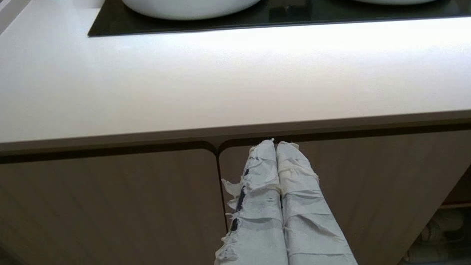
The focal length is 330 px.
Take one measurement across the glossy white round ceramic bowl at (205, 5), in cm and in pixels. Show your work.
True size ~ 26.6 cm
Edges: (125, 5), (253, 5)
Size in pixels = 253 - 125 = 128 px
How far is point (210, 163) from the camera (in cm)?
48.4
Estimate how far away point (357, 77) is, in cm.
51.2
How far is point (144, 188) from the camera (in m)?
0.518
